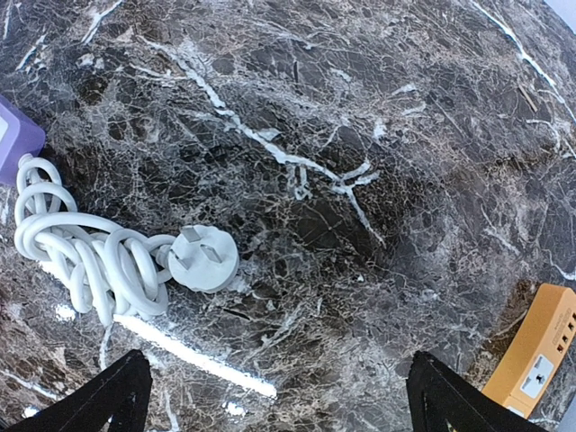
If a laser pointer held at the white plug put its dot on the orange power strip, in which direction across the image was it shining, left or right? right
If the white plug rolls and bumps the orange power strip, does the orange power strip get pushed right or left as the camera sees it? right
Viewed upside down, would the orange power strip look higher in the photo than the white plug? yes
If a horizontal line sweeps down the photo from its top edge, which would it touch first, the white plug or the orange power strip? the white plug
